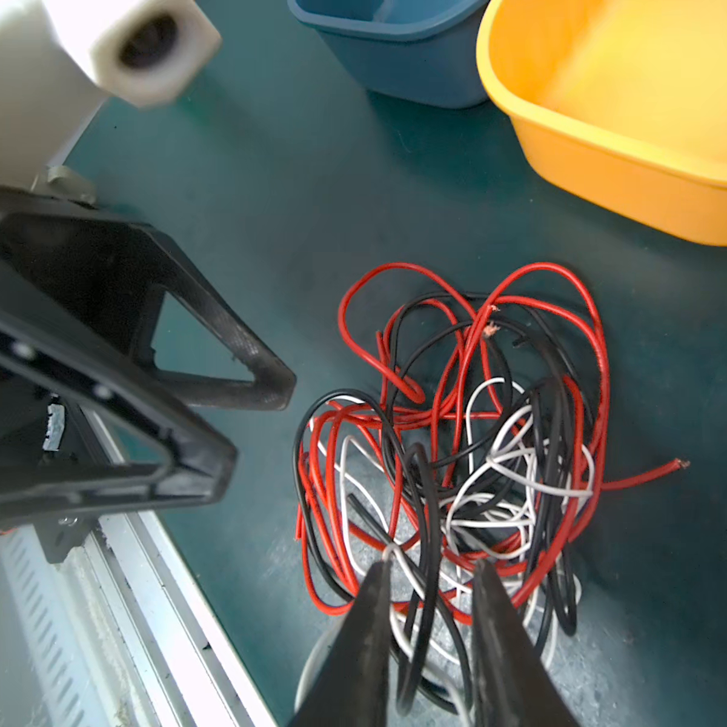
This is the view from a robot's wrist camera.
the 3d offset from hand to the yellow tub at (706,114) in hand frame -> 14.0 centimeters right / 9.7 centimeters up / 16.9 centimeters forward
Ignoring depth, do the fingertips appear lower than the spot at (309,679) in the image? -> no
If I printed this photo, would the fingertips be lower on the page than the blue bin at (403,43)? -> yes
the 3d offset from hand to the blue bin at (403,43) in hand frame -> 1.1 centimeters left / 13.0 centimeters up / 20.6 centimeters forward
